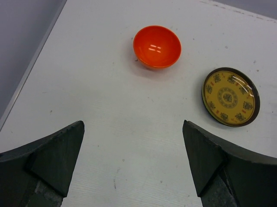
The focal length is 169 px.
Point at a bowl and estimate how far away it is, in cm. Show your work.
Location: (156, 46)
Opposite edges: (133, 47), (181, 47)
Apparent size = 181 - 133 = 48 px
Real size ≈ 11.3 cm
Depth = focal length · real size / apparent size = 169 · 11.3 / 48 = 39.8 cm
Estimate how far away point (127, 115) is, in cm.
38.8
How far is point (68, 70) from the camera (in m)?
0.402
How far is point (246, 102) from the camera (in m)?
0.418
